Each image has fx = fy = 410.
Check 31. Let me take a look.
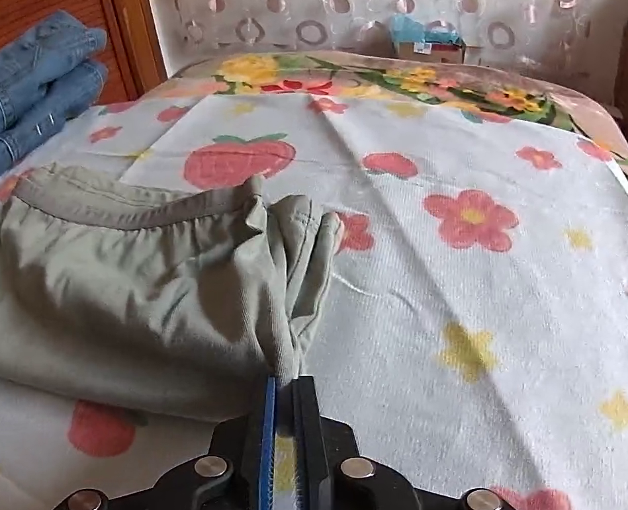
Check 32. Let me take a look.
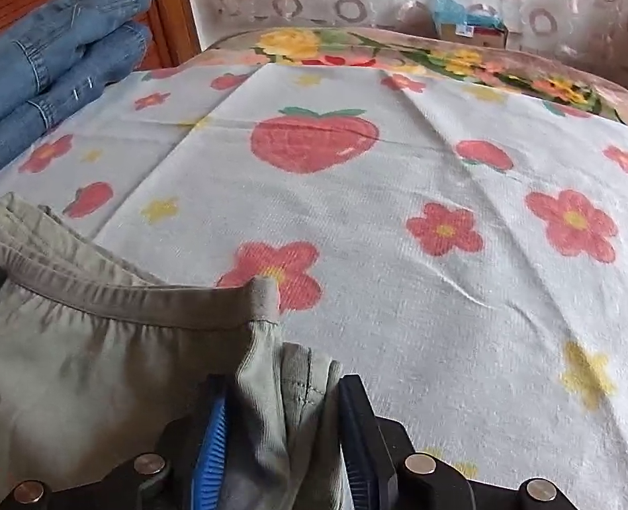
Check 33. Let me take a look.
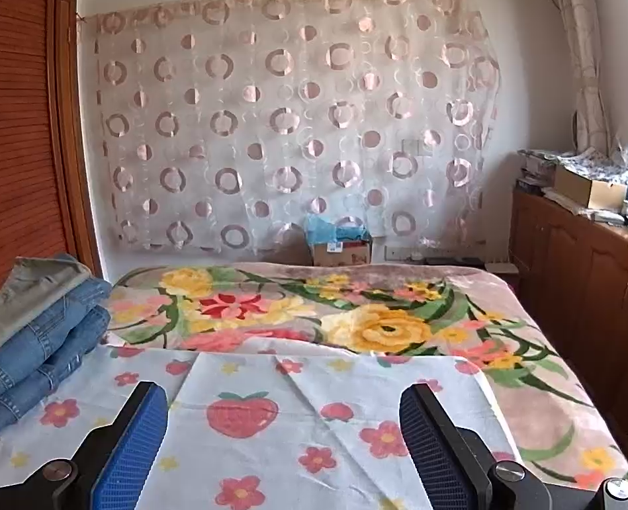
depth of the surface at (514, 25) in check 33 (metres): 1.794
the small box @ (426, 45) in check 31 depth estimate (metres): 1.526
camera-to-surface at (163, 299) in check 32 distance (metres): 0.140
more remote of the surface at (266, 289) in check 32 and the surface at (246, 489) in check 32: surface at (266, 289) in check 32
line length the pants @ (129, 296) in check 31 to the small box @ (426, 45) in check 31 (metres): 1.713
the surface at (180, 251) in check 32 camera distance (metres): 0.185
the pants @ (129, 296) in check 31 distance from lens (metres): 0.157
